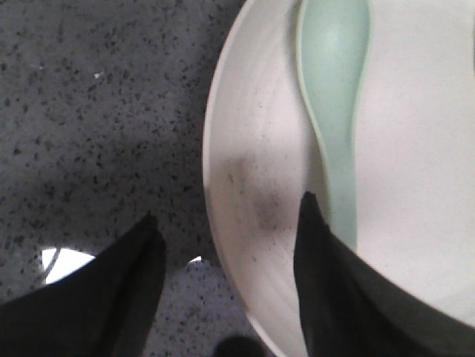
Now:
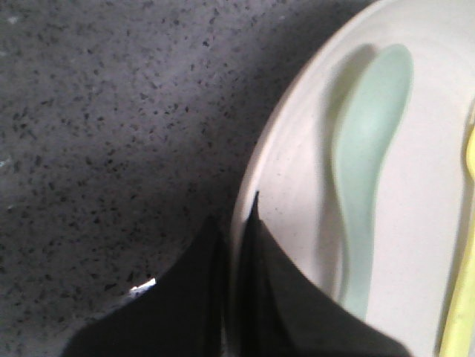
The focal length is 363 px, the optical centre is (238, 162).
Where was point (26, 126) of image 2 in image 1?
[115, 41]
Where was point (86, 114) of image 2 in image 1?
[164, 32]
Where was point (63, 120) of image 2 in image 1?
[145, 38]
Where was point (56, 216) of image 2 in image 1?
[141, 121]
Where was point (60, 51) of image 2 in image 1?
out of view
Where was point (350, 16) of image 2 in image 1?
out of view
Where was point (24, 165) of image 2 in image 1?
[115, 75]
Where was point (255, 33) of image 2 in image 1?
out of view
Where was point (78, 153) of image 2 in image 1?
[158, 67]
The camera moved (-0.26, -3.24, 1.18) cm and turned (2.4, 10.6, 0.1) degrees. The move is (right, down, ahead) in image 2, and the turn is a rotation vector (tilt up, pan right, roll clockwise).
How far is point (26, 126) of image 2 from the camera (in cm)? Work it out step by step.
Match in image 1: (115, 41)
Lens distortion: small
Corrected for the turn = (115, 41) rotated by (-2.4, -10.6, -0.1) degrees = (36, 48)
Parallax in y = 48 - 126 = -78 px
Pixels from centre = 48 - 162 = -114 px
Depth = (focal length * move down - pixels from centre * move ahead) / parallax = (363 * (-3.24) - (-114) * 1.18) / (-78) = (-1176.12 - (-134.52)) / (-78) = -1041.6 / (-78) = 13.4 cm
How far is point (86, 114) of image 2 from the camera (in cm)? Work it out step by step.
Match in image 1: (164, 32)
Lens distortion: small
Corrected for the turn = (164, 32) rotated by (-2.4, -10.6, -0.1) degrees = (92, 42)
Parallax in y = 42 - 114 = -72 px
Pixels from centre = 42 - 162 = -120 px
Depth = (focal length * move down - pixels from centre * move ahead) / parallax = (363 * (-3.24) - (-120) * 1.18) / (-72) = (-1176.12 - (-141.6)) / (-72) = -1034.52 / (-72) = 14.4 cm
